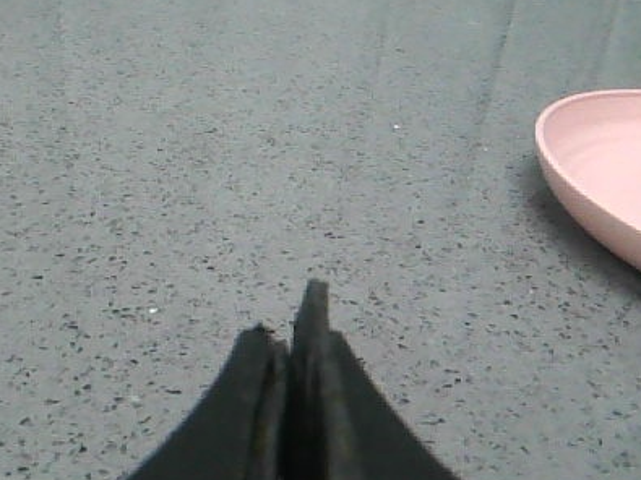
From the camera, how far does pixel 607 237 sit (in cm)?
28.3

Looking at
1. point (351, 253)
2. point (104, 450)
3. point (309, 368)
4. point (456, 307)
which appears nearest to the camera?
point (309, 368)

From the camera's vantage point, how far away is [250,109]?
390 millimetres

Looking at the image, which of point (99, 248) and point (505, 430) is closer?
point (505, 430)

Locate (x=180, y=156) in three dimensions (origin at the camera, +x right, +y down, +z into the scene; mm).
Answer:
(-59, -35, 333)

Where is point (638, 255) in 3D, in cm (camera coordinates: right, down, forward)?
(10.7, 0.5, 27.3)

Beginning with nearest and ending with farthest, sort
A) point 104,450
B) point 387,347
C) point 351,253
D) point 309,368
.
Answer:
1. point 309,368
2. point 104,450
3. point 387,347
4. point 351,253

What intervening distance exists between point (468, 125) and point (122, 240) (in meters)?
0.206

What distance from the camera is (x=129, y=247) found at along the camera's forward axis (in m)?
0.269

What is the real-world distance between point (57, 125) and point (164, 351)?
16.1cm

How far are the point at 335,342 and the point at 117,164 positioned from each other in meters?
0.229

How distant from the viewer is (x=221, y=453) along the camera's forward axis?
8.1 cm

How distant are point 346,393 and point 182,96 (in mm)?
318

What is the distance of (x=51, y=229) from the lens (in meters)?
0.272

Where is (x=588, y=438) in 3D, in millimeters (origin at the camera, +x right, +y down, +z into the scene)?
(71, 53, 219)

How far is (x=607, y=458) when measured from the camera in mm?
213

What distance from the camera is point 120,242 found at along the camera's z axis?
27.0 cm

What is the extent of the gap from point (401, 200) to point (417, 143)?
63 mm

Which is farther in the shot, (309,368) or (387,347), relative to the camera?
(387,347)

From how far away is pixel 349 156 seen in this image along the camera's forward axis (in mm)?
355

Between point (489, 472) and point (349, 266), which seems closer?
point (489, 472)

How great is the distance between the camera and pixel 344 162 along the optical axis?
350 mm

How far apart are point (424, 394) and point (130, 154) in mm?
169
